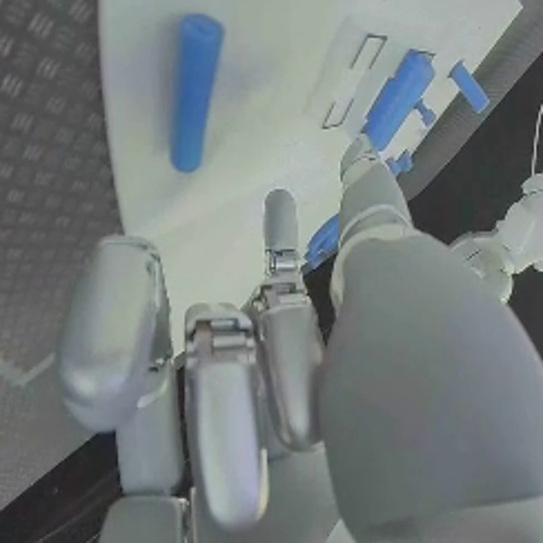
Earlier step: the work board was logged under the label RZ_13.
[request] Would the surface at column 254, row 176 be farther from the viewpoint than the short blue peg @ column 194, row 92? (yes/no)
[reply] Yes
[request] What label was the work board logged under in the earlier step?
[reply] The work board was logged under the label RZ_13.
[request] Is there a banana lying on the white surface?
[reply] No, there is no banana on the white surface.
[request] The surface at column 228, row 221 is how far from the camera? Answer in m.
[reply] About 0.214 metres
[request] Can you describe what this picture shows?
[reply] A grey robotic hand with jointed fingers reaches over a pale board that holds several blue cylindrical pieces, with a patterned grey surface to the left.
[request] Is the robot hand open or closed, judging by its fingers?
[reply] Partly open, fingers curled
